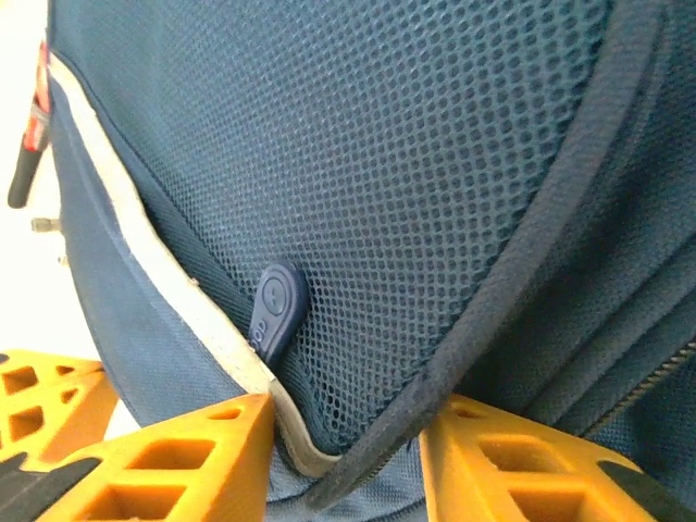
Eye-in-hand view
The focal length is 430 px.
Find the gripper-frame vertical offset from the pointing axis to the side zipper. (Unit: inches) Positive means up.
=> +1.2
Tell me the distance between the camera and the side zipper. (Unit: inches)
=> 2.6
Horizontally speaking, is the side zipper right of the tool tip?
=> yes
